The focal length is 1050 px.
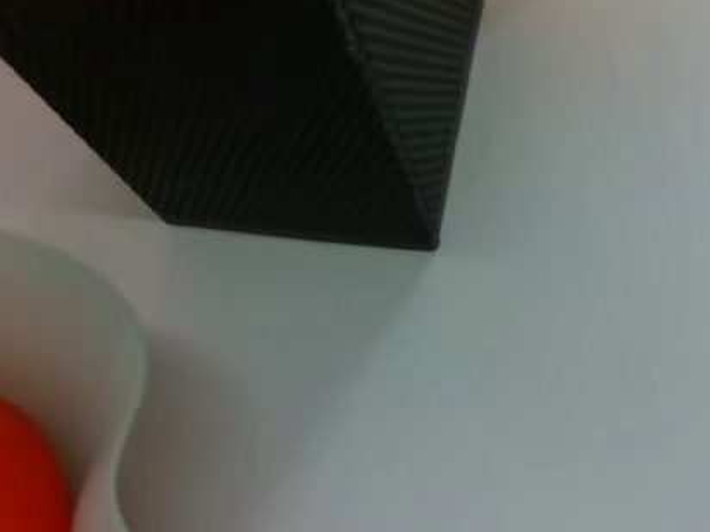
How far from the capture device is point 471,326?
9.50 inches

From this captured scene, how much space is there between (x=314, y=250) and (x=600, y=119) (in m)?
0.076

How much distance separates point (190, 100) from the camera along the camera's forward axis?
0.200 meters

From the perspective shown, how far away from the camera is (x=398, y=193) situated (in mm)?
223

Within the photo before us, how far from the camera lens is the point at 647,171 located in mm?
244

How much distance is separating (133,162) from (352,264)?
0.057 meters

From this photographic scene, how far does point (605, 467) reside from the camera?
0.222 meters

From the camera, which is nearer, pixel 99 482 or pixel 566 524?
pixel 99 482

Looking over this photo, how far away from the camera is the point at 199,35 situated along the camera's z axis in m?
0.175

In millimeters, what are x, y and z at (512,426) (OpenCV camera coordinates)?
(35, 35, 230)

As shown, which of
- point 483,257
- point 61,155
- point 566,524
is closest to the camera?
point 566,524

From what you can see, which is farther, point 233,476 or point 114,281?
point 114,281

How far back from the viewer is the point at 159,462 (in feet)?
0.814

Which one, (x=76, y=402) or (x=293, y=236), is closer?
(x=76, y=402)

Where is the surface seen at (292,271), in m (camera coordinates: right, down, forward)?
(-0.015, 0.001, 0.258)

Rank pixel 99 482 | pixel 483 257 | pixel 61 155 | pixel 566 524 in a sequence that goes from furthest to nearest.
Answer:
1. pixel 61 155
2. pixel 483 257
3. pixel 566 524
4. pixel 99 482

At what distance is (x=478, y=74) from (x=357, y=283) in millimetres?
62

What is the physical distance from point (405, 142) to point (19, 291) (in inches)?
3.37

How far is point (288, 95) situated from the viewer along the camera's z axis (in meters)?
0.191

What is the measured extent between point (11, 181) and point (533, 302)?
14.7cm

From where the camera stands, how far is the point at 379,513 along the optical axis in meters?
0.230

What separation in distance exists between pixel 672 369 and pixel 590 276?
0.092 ft

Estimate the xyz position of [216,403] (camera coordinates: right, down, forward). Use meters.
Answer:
(-0.033, 0.033, 0.250)
